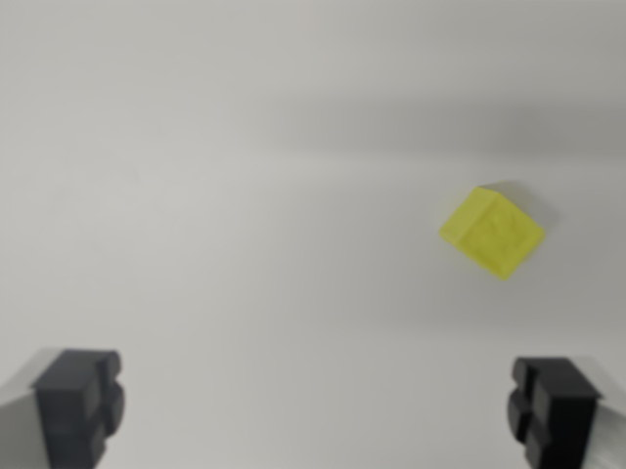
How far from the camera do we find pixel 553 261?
47.4 cm

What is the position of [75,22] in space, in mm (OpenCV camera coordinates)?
(-212, -185, 432)

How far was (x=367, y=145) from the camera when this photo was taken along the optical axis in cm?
45.4

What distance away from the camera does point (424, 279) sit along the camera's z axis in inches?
18.79

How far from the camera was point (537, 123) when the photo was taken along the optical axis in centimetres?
45.1

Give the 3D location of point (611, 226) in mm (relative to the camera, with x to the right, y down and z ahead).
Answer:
(273, -9, 468)

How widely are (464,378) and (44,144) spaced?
0.454 m

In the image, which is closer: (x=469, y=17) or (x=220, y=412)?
(x=469, y=17)

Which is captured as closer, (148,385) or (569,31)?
(569,31)

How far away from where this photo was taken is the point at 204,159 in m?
0.455

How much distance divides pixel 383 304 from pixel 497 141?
0.185 meters

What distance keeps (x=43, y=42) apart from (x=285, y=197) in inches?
9.79

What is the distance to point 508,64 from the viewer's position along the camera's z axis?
44.2 cm

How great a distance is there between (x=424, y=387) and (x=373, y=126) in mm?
262

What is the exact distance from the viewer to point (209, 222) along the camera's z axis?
1.526ft

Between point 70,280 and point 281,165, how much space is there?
0.229 meters

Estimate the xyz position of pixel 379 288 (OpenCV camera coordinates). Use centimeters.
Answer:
(5.6, 5.1, 47.8)

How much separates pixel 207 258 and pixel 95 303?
0.117m

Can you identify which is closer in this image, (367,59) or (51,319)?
(367,59)

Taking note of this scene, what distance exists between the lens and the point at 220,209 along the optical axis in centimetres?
46.3

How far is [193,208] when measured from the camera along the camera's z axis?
0.463 m
